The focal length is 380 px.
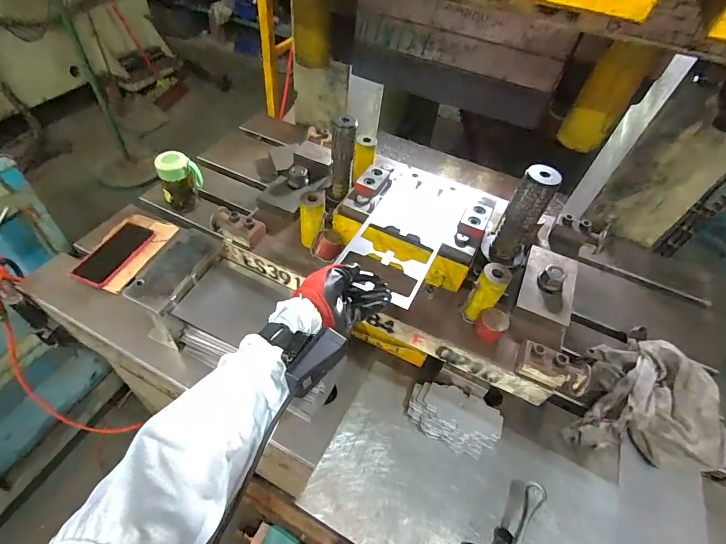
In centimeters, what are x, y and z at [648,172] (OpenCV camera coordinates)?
(61.3, -21.4, 86.7)

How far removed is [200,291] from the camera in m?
0.621

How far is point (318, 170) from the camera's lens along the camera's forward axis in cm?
79.3

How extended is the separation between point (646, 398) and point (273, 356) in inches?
24.08

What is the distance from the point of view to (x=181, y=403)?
0.321 meters

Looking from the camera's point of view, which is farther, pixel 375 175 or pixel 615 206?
pixel 615 206

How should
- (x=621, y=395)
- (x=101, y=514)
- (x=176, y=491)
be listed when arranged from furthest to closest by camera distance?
1. (x=621, y=395)
2. (x=176, y=491)
3. (x=101, y=514)

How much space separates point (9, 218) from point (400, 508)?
1086mm

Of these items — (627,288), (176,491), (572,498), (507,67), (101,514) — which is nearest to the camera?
(101,514)

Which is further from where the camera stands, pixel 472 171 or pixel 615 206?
pixel 472 171

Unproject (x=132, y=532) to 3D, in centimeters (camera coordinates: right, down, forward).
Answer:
(-14.1, 15.9, 22.1)

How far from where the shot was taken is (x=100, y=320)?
0.707m

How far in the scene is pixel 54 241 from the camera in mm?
1004

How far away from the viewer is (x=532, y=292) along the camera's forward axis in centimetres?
62.9

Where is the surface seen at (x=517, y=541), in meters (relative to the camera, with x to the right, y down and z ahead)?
(0.200, 0.351, 0.497)

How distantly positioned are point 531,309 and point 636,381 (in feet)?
0.791

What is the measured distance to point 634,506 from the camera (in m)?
0.580

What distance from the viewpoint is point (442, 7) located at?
1.259 feet

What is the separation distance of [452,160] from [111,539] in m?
1.575

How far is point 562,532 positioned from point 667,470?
0.212 metres

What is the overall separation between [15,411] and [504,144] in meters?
2.415

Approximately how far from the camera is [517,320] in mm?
613

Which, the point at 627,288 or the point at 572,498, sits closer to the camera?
the point at 572,498
